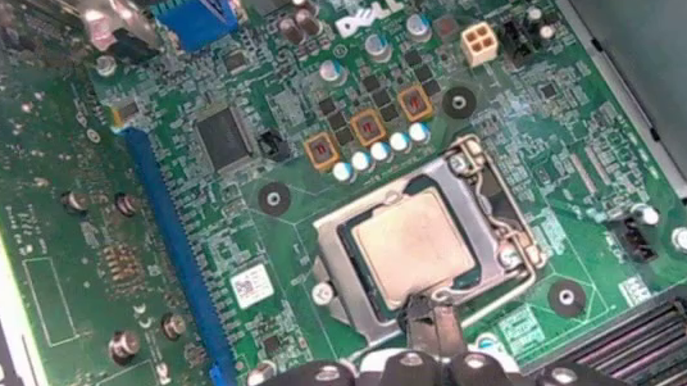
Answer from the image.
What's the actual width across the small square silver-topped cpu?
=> 3.2 centimeters.
